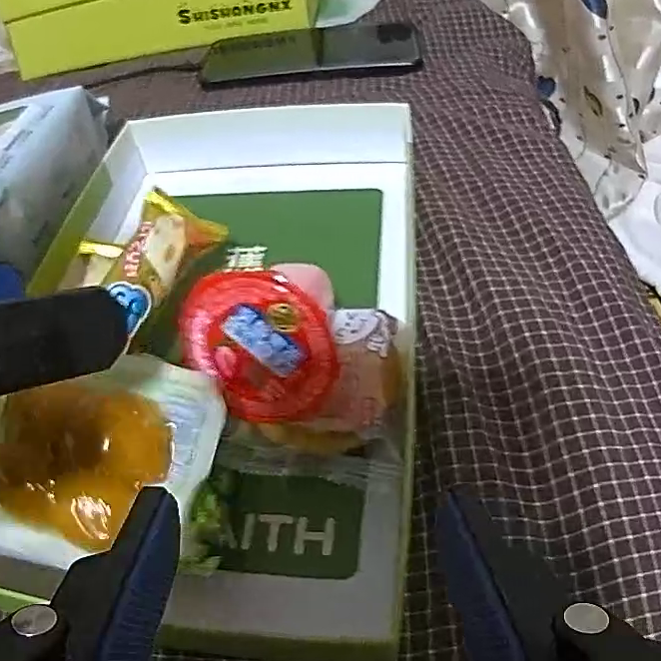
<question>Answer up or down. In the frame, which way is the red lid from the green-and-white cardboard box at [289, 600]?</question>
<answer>up</answer>
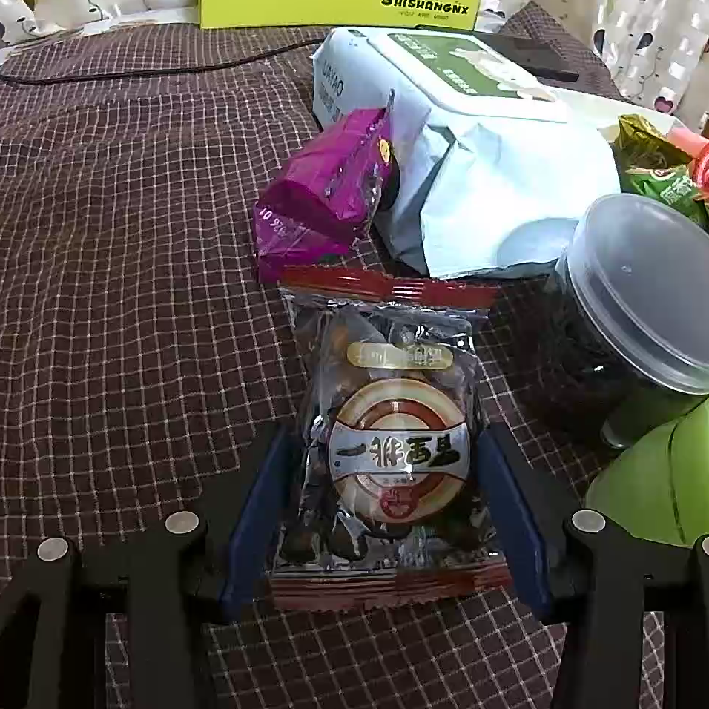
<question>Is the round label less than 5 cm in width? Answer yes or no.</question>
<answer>Yes.</answer>
